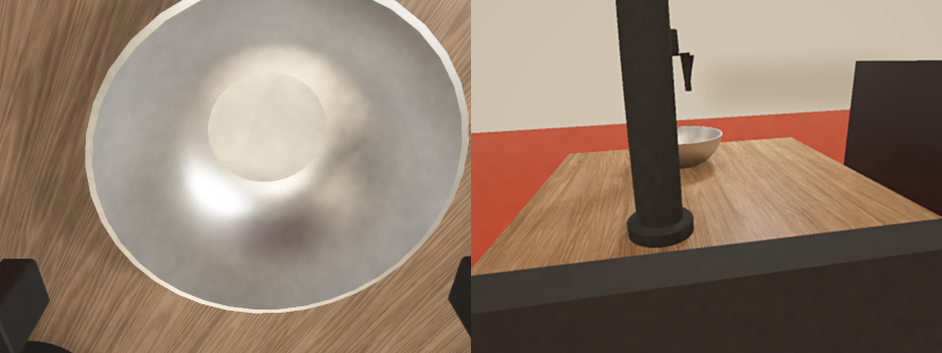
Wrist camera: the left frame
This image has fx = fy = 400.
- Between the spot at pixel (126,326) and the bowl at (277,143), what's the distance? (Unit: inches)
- Approximately 8.0 in.
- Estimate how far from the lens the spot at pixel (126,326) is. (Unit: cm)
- Approximately 33.0 cm.
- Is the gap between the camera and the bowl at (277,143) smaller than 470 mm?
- Yes.
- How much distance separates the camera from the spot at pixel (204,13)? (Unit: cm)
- Approximately 17.2 cm.
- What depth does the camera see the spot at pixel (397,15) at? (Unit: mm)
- Approximately 153 mm.
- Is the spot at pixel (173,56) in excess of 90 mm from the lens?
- Yes.
